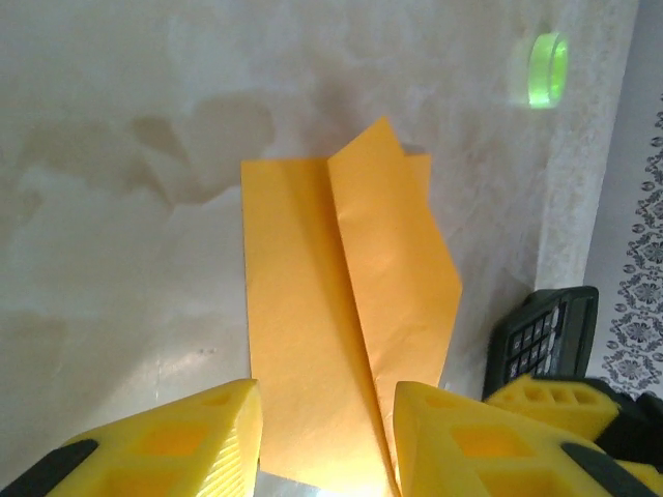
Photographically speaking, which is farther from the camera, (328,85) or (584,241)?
(584,241)

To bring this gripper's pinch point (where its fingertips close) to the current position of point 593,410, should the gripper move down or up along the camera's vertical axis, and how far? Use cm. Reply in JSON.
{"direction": "down", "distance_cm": 4.1}

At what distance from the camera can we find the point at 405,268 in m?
0.158

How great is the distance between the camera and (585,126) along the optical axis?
1.323ft

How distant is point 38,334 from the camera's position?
8.1cm

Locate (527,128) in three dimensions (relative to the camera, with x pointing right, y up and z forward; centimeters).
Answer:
(13.8, 8.3, 27.4)

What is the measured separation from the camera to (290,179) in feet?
0.405

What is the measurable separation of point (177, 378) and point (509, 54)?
0.777ft

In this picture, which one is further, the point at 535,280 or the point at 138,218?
the point at 535,280

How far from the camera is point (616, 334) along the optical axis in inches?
23.52

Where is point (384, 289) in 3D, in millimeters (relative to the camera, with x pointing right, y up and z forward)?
(23, -14, 157)

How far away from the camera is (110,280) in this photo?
8.9cm

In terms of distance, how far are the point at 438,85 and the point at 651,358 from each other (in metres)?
0.618

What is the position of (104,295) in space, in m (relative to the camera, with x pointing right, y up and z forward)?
(-0.049, -0.010, 0.089)

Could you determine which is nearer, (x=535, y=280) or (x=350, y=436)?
(x=350, y=436)

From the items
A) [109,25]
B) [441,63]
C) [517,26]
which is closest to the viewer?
[109,25]

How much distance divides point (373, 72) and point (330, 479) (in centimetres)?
16.3

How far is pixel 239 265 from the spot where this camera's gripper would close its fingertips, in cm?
4.5

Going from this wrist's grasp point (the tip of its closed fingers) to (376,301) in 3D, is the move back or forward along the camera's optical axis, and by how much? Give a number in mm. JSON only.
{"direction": "forward", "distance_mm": 63}

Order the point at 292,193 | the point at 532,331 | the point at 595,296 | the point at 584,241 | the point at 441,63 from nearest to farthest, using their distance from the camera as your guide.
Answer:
the point at 292,193, the point at 441,63, the point at 532,331, the point at 595,296, the point at 584,241

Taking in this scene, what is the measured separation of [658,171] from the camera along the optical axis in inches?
21.46

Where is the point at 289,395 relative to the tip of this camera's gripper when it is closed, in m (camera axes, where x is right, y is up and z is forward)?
(-0.013, -0.016, 0.048)

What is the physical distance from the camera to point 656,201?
55.0 cm

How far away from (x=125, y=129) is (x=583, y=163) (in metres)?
0.468

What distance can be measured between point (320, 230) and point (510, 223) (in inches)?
7.69

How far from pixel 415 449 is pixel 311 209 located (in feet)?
0.263

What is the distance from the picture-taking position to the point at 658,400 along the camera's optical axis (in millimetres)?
197
